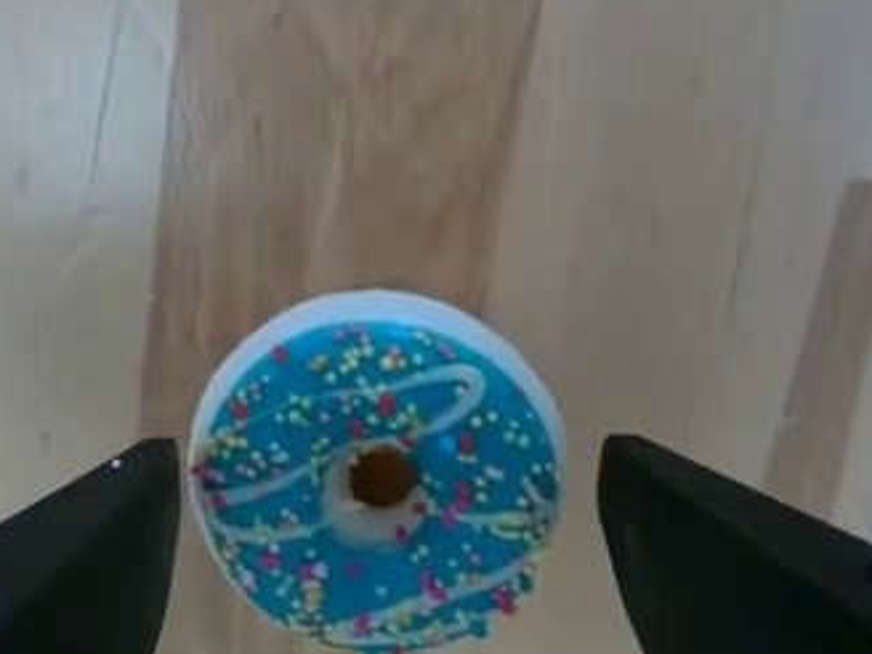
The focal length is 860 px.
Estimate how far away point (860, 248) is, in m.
0.111
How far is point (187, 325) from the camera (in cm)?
12.0
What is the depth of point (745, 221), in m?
0.111
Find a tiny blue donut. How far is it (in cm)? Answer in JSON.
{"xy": [378, 437], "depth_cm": 10.4}
